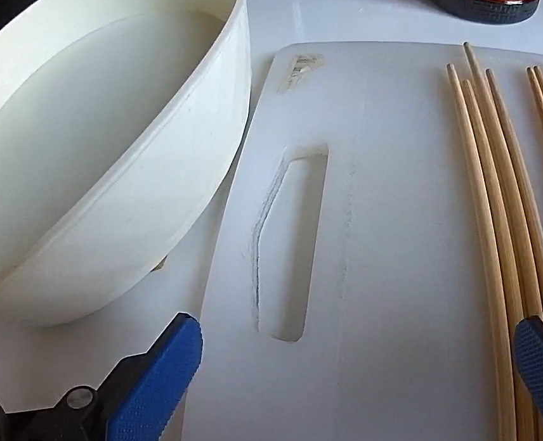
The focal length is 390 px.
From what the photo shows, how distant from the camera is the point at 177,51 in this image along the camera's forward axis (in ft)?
0.801

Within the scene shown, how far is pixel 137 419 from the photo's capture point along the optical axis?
7.7 cm

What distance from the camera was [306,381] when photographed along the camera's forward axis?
0.460 ft

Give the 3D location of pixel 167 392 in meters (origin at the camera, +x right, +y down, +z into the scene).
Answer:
(-0.029, 0.044, 0.091)

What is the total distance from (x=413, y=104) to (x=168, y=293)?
159 millimetres

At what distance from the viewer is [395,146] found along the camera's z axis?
180 mm

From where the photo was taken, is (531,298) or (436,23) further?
(436,23)

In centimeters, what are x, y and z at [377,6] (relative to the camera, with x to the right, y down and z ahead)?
(7.7, -17.1, 26.8)

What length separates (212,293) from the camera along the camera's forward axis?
16.9 cm

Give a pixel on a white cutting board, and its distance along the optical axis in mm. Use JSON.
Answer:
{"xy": [390, 228], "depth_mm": 161}

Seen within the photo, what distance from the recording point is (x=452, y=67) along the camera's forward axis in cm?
19.1

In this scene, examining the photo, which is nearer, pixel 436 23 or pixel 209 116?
pixel 209 116

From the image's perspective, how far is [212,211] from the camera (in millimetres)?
198

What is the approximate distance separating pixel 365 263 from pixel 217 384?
0.263 feet

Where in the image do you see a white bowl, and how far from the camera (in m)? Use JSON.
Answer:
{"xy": [60, 164], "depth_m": 0.218}

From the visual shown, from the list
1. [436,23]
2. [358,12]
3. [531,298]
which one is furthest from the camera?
[358,12]

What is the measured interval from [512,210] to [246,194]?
0.124 meters

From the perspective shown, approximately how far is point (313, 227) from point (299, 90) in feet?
0.291

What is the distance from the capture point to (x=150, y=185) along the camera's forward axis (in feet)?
0.457
